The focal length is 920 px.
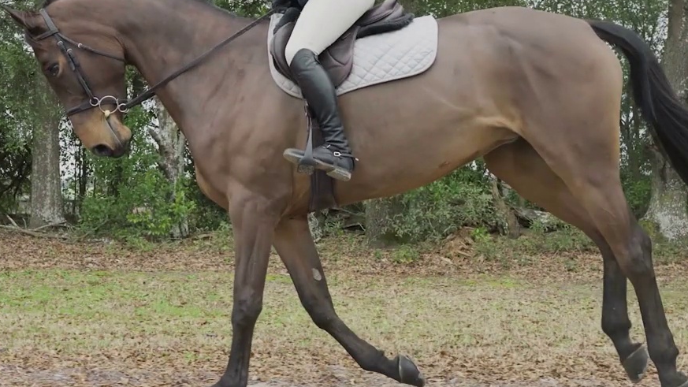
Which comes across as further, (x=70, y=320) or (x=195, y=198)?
(x=195, y=198)

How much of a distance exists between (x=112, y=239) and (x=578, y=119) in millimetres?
16730

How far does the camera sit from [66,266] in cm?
1667

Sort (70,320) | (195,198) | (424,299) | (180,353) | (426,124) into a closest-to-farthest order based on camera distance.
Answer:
(426,124), (180,353), (70,320), (424,299), (195,198)

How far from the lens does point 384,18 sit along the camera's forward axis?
5.65 meters

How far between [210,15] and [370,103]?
4.09ft

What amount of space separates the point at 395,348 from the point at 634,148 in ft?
51.9

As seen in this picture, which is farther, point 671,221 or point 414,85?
point 671,221

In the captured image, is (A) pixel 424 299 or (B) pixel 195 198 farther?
(B) pixel 195 198

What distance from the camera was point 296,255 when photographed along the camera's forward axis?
5.78m

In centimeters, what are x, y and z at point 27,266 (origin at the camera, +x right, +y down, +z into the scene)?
(-574, 133, 1640)

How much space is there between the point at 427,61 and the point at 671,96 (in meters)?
1.69

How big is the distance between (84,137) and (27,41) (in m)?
0.73

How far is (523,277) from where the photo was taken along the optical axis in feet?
51.1

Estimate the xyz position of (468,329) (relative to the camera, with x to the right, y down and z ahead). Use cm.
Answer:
(122, 134, 912)

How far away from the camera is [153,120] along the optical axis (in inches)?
884

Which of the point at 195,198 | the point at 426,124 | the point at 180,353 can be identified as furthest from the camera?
the point at 195,198

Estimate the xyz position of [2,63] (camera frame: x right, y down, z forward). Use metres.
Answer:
(-7.55, -2.88, 19.92)

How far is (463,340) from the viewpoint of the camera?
836 centimetres

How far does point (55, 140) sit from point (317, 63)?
61.9 ft

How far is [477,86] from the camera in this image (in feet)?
17.9

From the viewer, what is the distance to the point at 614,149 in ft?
18.0

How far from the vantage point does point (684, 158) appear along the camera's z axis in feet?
19.6
